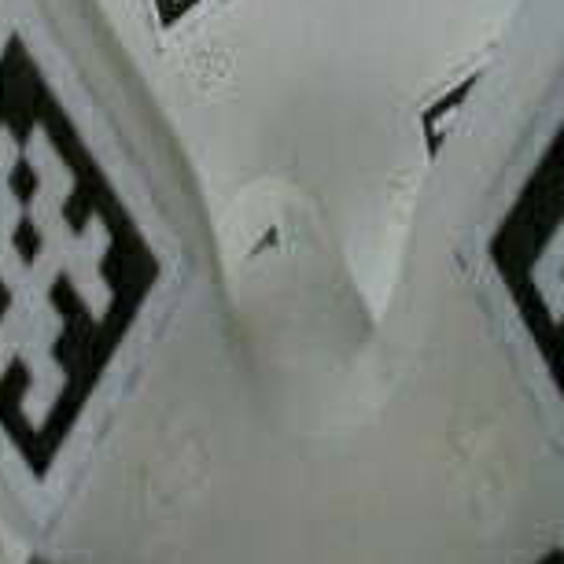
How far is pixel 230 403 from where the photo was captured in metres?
0.060

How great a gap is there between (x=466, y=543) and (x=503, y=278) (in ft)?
0.063

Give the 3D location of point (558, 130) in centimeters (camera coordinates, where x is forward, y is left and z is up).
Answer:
(5.4, -2.5, 0.8)

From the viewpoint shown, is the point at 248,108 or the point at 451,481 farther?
the point at 248,108

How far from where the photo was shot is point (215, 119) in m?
0.166

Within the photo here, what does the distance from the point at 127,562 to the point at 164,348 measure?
0.050 feet

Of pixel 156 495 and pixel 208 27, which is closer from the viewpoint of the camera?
pixel 156 495

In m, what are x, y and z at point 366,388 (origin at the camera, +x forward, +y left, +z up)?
(0.068, -0.010, -0.007)

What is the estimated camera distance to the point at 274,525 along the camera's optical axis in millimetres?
64

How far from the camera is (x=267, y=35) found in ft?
0.537

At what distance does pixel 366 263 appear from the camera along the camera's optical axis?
0.150 meters

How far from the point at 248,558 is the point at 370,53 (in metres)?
0.119

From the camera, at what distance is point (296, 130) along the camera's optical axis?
0.168 metres

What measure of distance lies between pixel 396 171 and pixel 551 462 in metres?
0.098

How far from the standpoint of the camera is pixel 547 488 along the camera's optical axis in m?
0.065

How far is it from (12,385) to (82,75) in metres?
0.018

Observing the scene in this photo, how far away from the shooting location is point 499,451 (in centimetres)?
6.3

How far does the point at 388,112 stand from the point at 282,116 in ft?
0.102

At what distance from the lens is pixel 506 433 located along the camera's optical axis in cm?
6.2

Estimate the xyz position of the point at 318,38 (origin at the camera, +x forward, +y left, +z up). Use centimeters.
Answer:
(16.5, -1.0, 3.9)
